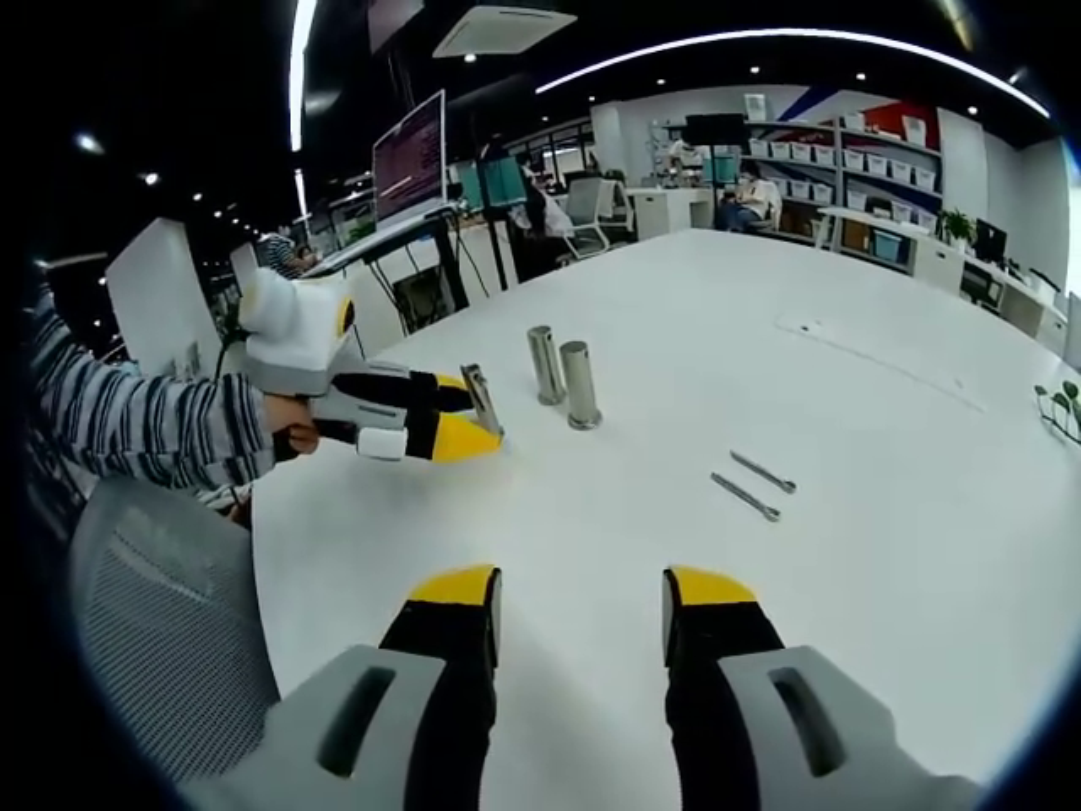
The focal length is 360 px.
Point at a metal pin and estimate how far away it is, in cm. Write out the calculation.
Location: (549, 381)
Edge pixels: (539, 326), (554, 404)
Apparent size = √((554 − 539)² + (404 − 326)²) = 79 px
Physical size ≈ 6.7 cm
Depth = focal length × physical size / apparent size = 360 × 6.7 / 79 = 30.5 cm
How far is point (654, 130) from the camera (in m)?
4.204
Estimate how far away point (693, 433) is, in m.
0.247
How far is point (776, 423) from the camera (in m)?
0.238
